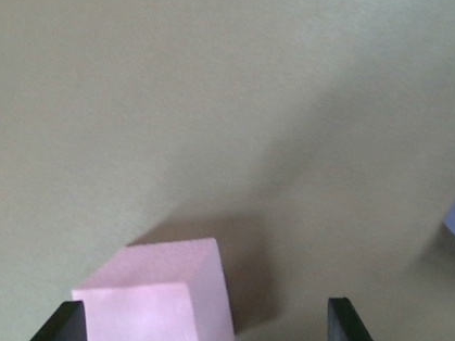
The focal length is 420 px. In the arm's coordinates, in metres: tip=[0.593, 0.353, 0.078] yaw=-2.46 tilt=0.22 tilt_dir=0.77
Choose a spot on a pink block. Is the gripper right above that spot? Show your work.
Pink block: pixel (160, 329)
Going straight down, the gripper lands at: (245, 239)
Error right in the picture: about -0.027 m
Error up in the picture: about -0.022 m
Picture right, in the arm's axes = (cos(yaw), sin(yaw)) = (cos(-2.46), sin(-2.46)) = (-0.777, -0.630)
Picture up, in the arm's axes = (-sin(yaw), cos(yaw)) = (0.630, -0.777)
Move = error right * picture right + error up * picture up = -0.027 * (-0.777, -0.630) + (-0.022) * (0.630, -0.777) = (0.007, 0.034) m
Target = tip + move = (0.593, 0.353) + (0.007, 0.034) = (0.600, 0.387) m
Distance to move = sqrt(0.007^2 + 0.034^2) = 0.035 m
Lined up (within 0.02 m)? 0.035 >= 0.02, so no
